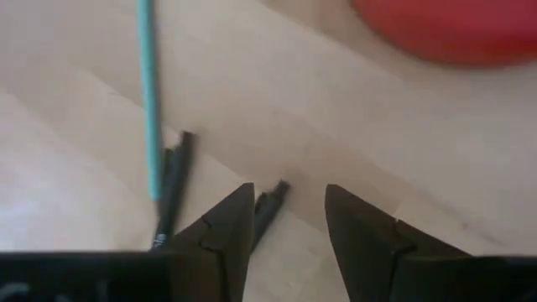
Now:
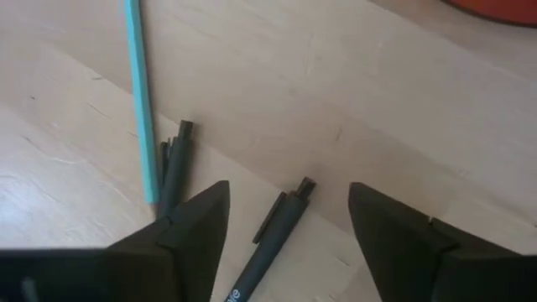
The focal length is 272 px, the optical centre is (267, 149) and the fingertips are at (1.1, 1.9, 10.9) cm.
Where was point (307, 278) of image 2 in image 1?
[282, 265]
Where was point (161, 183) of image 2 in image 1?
[163, 182]
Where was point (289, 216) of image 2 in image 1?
[267, 212]
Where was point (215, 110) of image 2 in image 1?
[210, 123]
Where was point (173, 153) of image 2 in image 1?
[175, 158]
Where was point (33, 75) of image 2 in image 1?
[60, 91]
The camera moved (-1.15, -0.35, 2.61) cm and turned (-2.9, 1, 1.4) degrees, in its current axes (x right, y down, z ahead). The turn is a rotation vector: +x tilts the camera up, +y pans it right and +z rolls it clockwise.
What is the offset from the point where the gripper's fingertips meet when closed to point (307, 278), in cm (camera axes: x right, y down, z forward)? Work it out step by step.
Same point in image 1: (282, 265)
Lens distortion: small
With the camera's turn undone = (282, 265) rotated by (2.9, -1, -1.4) degrees = (280, 249)
Shift in y = 249 − 278 = -29 px
Pixels from centre = 249 − 149 = 100 px
Depth = (focal length × move down − pixels from centre × move ahead) / shift = (272 × (-0.35) − 100 × 2.61) / (-29) = (-95.2 − 261) / (-29) = -356.2 / (-29) = 12.3 cm
Right of the camera = (x − centre x) × depth / focal length = (307 − 267) × 12.3 / 272 = 1.8 cm
Down from the camera = (y − centre y) × depth / focal length = (278 − 149) × 12.3 / 272 = 5.8 cm
Offset = (right, down, depth) − fingertips = (1.8, 5.8, 12.3) − (1.1, 1.9, 10.9) = (0.7, 3.9, 1.4) cm
Is that point where the fingertips would close? no
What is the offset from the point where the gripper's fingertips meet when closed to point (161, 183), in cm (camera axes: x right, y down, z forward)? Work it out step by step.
Same point in image 1: (163, 182)
Lens distortion: small
With the camera's turn undone = (163, 182) rotated by (2.9, -1, -1.4) degrees = (159, 171)
Shift in y = 171 − 183 = -12 px
Pixels from centre = 171 − 149 = 22 px
Depth = (focal length × move down − pixels from centre × move ahead) / shift = (272 × (-0.35) − 22 × 2.61) / (-12) = (-95.2 − 57.42) / (-12) = -152.62 / (-12) = 12.7 cm
Right of the camera = (x − centre x) × depth / focal length = (161 − 267) × 12.7 / 272 = -4.9 cm
Down from the camera = (y − centre y) × depth / focal length = (183 − 149) × 12.7 / 272 = 1.6 cm
Offset = (right, down, depth) − fingertips = (-4.9, 1.6, 12.7) − (1.1, 1.9, 10.9) = (-6.0, -0.3, 1.8) cm
Is that point where the fingertips would close? no
